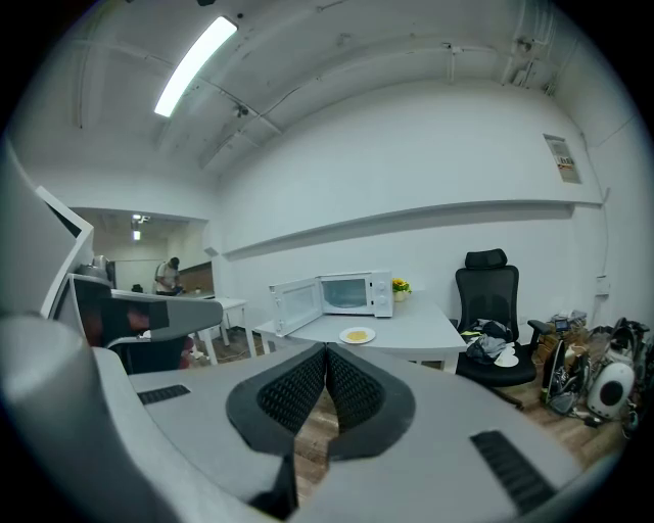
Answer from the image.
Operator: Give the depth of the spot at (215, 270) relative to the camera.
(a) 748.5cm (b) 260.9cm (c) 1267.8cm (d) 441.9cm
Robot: b
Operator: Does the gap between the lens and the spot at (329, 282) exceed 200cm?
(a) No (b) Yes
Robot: a
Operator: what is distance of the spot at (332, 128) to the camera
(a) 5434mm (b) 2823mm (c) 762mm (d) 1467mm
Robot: d
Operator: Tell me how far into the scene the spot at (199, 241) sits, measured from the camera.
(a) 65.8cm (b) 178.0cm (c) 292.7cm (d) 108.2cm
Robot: c
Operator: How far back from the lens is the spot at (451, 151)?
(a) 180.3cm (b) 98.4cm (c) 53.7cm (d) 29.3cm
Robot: b
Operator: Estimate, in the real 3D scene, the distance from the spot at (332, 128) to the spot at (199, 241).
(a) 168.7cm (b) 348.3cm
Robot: b
